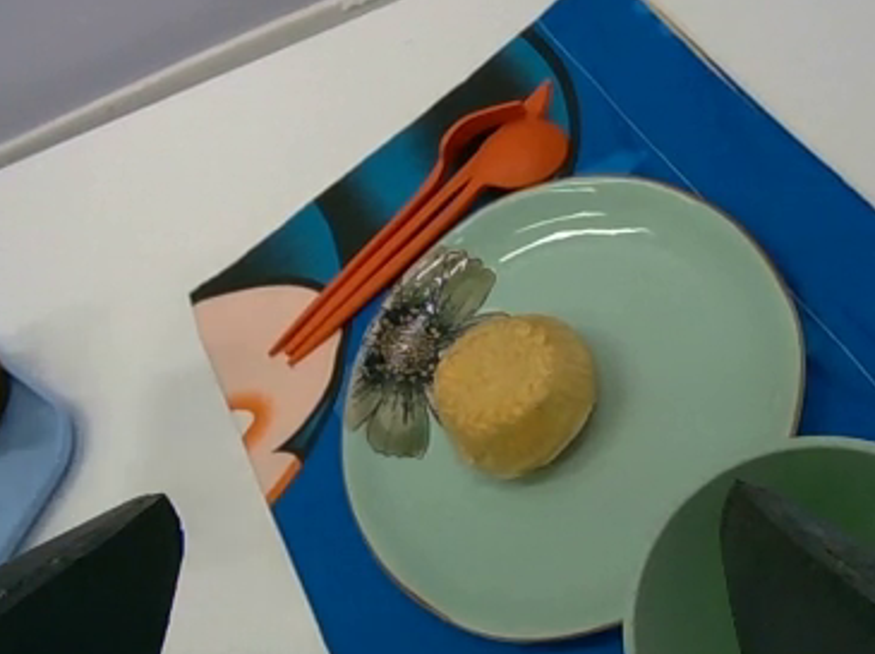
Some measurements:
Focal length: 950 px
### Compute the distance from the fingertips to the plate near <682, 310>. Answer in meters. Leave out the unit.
0.255

